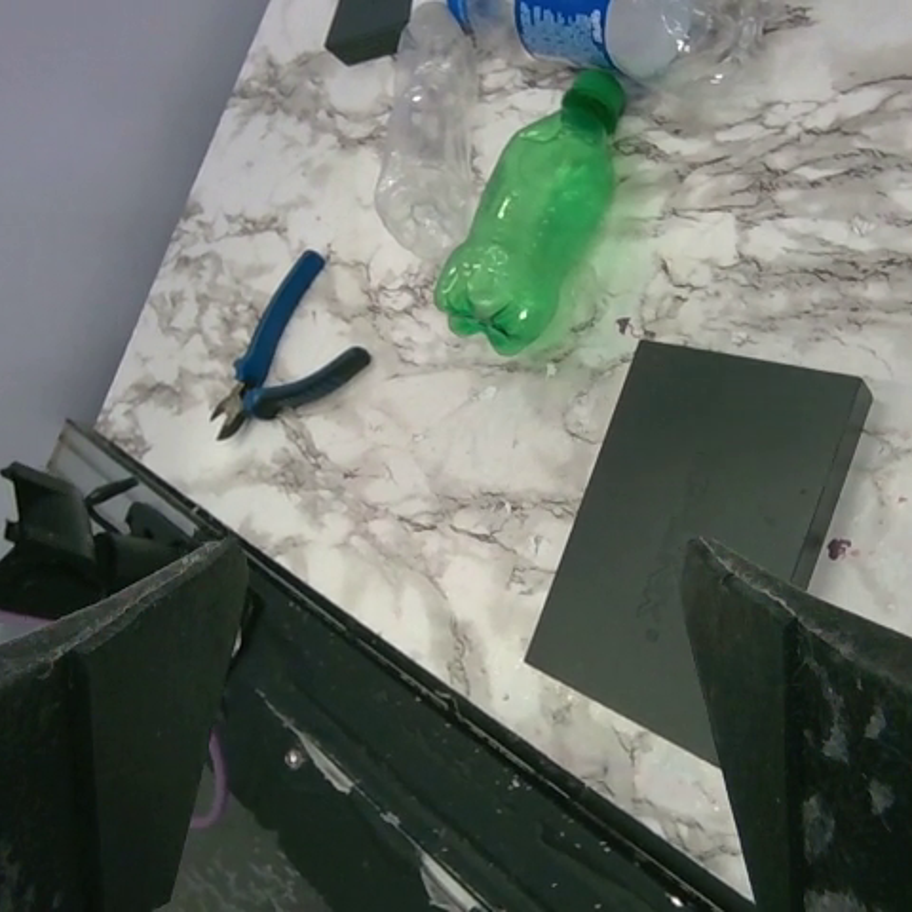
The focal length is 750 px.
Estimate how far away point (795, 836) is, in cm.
9.5
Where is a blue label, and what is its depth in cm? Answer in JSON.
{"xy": [561, 29], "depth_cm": 39.0}
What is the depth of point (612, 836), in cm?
32.1
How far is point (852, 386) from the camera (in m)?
0.283
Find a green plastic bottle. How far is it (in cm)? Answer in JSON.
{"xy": [548, 194], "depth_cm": 36.4}
